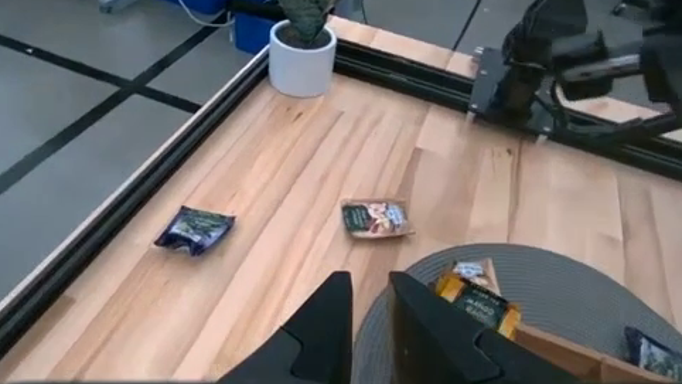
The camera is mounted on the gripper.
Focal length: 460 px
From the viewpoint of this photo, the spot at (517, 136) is 68.4 centimeters away.
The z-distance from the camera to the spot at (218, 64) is 227.2 centimeters.
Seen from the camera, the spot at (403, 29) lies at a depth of 280.0 centimeters.
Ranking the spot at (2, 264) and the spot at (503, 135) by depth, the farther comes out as the spot at (2, 264).
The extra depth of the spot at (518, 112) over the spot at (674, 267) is 13.5 centimeters.
